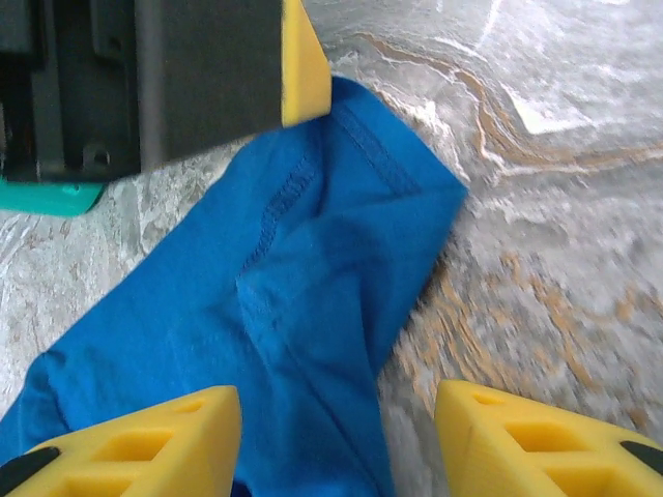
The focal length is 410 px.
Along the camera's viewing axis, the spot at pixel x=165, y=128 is 0.09 m out.
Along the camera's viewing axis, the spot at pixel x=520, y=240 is 0.11 m out.
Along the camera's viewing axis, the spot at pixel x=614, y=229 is 0.10 m out.
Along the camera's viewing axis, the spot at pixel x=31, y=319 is 0.25 m out.
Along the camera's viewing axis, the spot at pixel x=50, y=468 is 0.06 m out.
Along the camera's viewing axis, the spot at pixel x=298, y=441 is 0.12 m out.
